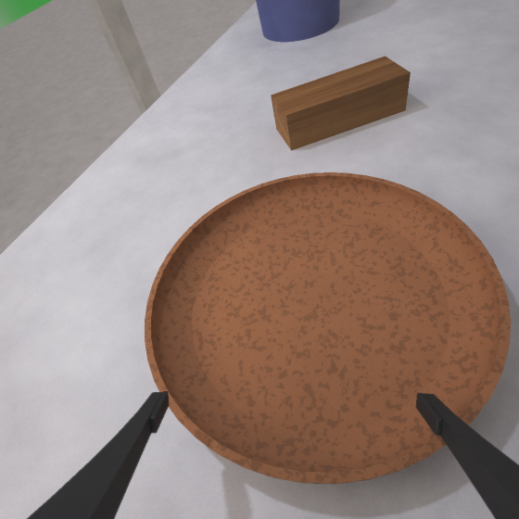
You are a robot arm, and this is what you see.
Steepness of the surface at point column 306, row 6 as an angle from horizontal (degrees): 87
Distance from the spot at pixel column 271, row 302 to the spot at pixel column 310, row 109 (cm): 16.1
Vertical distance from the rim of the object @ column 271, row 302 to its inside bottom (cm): 1.6
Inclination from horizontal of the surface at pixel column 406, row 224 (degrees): 26
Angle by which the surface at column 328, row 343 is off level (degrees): 0
